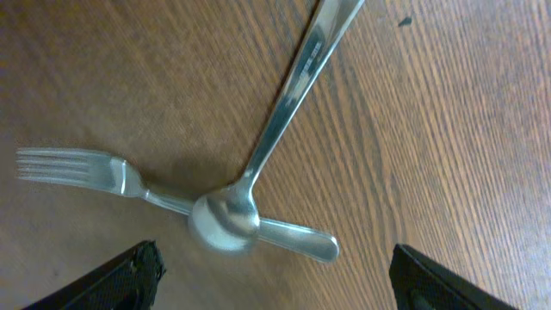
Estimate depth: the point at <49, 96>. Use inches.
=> 6.4 inches
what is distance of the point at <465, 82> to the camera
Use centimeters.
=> 12.4 centimeters
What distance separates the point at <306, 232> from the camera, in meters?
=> 0.166 meters
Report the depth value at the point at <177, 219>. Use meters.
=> 0.179 meters
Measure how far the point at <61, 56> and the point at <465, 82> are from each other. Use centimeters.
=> 20.6 centimeters
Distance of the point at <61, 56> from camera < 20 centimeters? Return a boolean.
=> True
